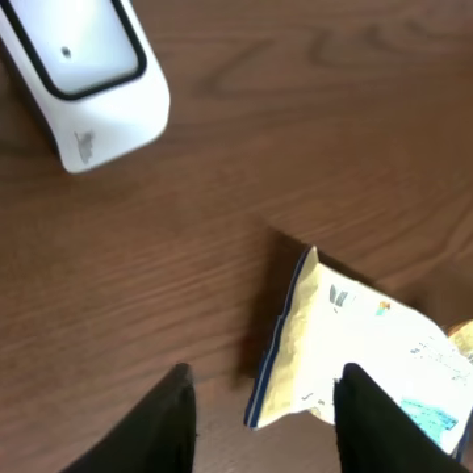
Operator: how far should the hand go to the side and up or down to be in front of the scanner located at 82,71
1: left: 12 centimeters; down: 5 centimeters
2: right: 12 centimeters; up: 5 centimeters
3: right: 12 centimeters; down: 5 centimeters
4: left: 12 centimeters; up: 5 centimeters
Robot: 4
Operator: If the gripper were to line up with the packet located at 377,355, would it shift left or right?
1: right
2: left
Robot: 1
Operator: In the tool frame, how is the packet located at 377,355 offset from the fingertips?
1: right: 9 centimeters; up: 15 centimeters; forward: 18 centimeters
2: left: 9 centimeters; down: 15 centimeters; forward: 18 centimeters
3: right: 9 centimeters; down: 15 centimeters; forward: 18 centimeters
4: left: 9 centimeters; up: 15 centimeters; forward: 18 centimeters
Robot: 3
